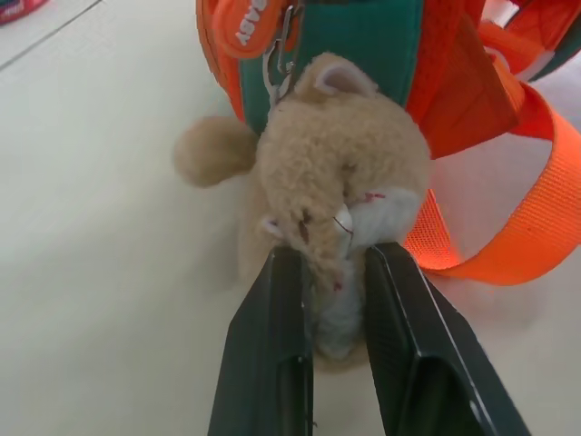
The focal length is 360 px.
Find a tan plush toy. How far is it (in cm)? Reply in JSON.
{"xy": [338, 165], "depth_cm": 8.1}
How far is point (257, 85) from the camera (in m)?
0.113
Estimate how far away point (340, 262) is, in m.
0.080
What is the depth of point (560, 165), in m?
0.107
